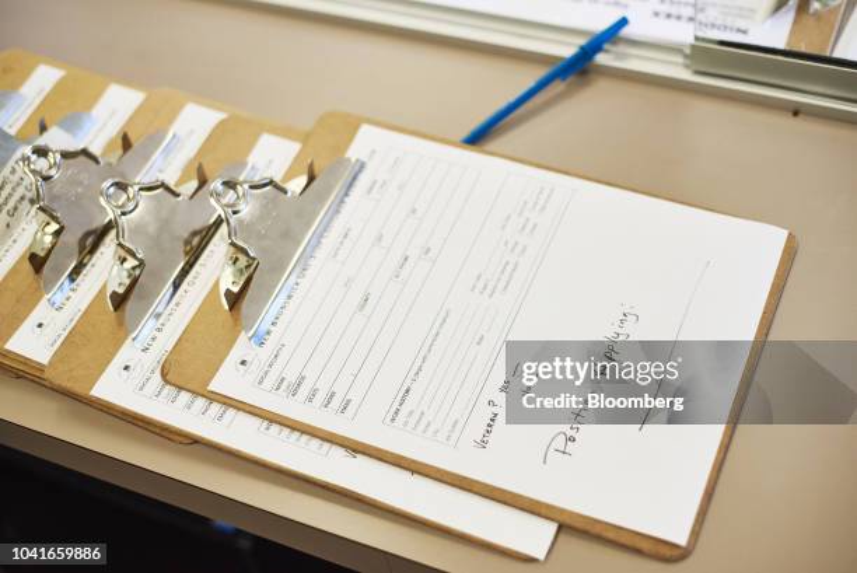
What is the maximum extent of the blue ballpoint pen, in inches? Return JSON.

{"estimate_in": 5.2}

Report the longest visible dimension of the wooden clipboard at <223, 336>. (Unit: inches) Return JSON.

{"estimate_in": 12.4}

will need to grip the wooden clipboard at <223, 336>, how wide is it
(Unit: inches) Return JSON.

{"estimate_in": 7.6}

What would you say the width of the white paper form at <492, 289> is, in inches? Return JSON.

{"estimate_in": 7.3}

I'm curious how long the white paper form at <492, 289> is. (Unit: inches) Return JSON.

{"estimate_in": 11.5}

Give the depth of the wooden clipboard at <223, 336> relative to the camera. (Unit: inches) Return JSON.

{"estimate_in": 31.9}

